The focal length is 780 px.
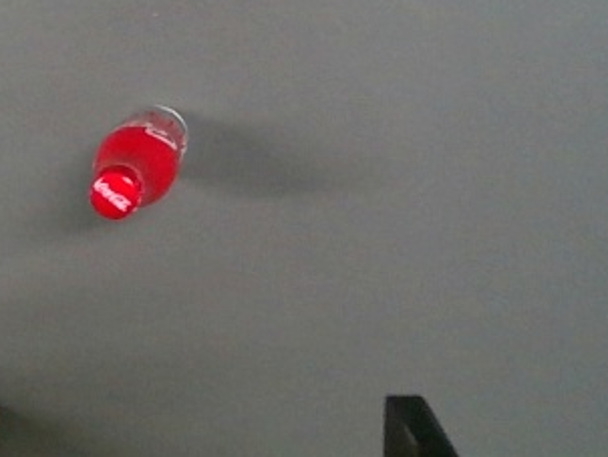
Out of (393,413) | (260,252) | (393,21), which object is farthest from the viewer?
(260,252)

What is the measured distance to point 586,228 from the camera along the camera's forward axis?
0.632 meters

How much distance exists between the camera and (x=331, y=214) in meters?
0.608

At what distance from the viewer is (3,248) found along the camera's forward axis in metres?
0.590

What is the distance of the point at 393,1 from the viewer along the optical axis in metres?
0.569

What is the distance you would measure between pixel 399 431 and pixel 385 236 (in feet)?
1.606

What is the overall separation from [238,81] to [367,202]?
0.445ft

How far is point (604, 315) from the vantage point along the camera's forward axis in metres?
0.654

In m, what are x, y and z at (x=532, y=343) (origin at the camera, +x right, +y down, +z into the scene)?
(0.177, 0.088, 0.654)

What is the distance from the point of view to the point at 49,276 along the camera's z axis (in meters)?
0.600

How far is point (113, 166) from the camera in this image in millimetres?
465

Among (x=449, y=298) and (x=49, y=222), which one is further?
(x=449, y=298)

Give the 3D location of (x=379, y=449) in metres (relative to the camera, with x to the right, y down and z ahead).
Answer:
(0.058, 0.178, 0.667)

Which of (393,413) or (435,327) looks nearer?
(393,413)

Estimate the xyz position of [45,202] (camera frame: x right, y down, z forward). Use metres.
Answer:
(-0.200, -0.020, 0.583)

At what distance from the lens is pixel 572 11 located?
1.918ft

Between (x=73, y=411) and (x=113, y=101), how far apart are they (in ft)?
0.846

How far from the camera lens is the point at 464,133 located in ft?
1.975

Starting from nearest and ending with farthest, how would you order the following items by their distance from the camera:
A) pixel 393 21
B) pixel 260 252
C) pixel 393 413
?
pixel 393 413
pixel 393 21
pixel 260 252

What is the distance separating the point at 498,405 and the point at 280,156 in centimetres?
27.0

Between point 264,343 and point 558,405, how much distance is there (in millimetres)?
242

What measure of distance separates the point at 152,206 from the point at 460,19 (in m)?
0.270
